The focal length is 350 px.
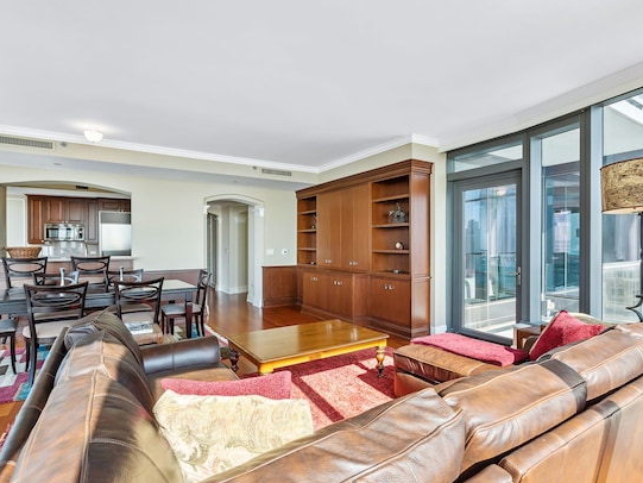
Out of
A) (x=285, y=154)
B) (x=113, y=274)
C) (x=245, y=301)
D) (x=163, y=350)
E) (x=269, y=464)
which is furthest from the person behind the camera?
(x=245, y=301)

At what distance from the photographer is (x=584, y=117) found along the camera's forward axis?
3294mm

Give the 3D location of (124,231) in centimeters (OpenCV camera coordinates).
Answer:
(-434, -22, 754)

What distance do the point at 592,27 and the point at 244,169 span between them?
439 cm

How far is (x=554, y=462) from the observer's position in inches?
35.3

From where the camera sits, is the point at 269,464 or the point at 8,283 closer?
the point at 269,464

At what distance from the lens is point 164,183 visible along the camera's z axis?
233 inches

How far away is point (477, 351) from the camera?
236 centimetres

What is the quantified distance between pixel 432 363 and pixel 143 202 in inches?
207

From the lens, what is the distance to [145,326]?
3.14m

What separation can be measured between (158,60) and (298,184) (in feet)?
13.2

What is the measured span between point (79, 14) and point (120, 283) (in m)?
2.16

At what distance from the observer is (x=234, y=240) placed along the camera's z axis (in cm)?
866

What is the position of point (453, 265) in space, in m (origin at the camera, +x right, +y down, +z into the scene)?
(1.79, 0.33, 4.81)

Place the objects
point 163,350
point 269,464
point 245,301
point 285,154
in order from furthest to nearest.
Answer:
point 245,301
point 285,154
point 163,350
point 269,464

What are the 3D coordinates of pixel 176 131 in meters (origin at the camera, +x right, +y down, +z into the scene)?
(-1.73, -1.30, 4.11)

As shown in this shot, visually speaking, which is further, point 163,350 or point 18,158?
point 18,158

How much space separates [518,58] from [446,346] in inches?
86.3

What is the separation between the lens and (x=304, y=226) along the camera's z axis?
7204 millimetres

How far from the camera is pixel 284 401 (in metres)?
0.92

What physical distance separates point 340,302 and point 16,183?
5247 mm

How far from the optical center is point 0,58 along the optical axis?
8.11ft

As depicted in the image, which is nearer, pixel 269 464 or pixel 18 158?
pixel 269 464
